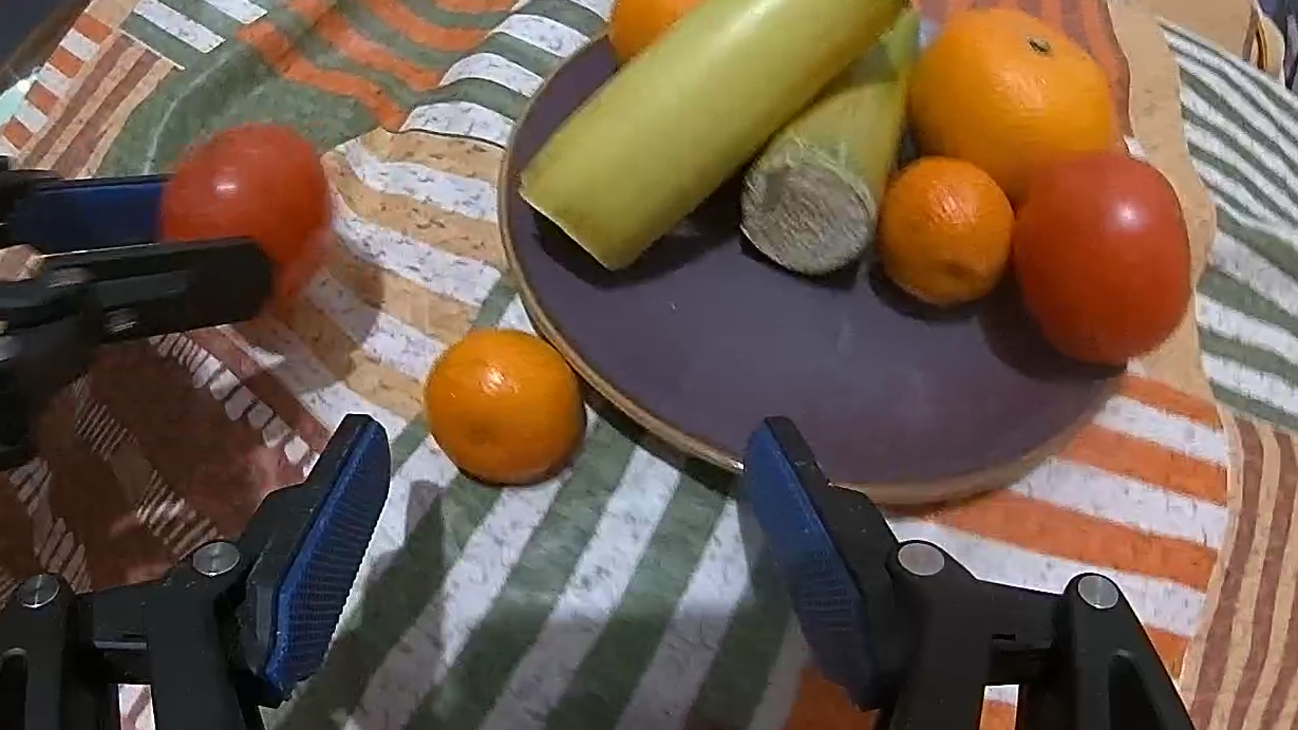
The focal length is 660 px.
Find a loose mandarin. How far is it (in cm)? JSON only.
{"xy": [505, 407], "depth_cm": 12.8}
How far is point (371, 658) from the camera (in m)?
0.115
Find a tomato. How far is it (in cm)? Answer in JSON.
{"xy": [1098, 257], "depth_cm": 10.3}
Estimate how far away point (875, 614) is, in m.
0.064
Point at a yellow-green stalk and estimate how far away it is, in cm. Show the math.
Pixel: (718, 98)
Endpoints: (666, 34), (765, 142)
Apparent span = √((765 - 666)² + (142 - 34)²) = 147 px
Actual span ≈ 3.5 cm
Depth = focal length × actual span / apparent span = 660 × 3.5 / 147 = 15.7 cm
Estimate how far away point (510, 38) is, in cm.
22.6
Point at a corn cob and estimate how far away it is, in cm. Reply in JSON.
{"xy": [834, 172], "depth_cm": 13.9}
